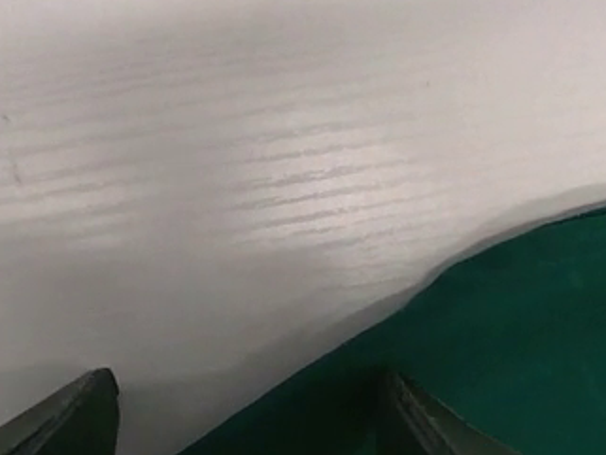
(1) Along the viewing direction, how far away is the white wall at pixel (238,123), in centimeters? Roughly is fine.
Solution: 15
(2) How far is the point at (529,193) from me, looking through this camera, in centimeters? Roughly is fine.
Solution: 16
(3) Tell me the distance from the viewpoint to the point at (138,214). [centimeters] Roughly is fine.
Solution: 15
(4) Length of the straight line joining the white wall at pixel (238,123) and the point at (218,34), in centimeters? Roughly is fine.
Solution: 2
